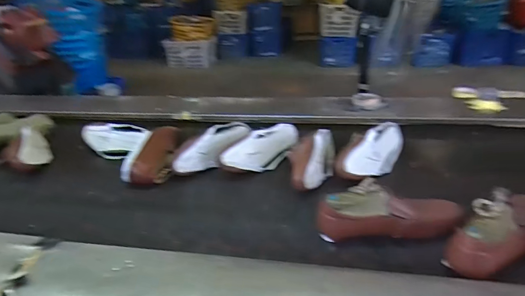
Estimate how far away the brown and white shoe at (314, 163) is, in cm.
94.3
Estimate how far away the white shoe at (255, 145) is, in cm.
100.9
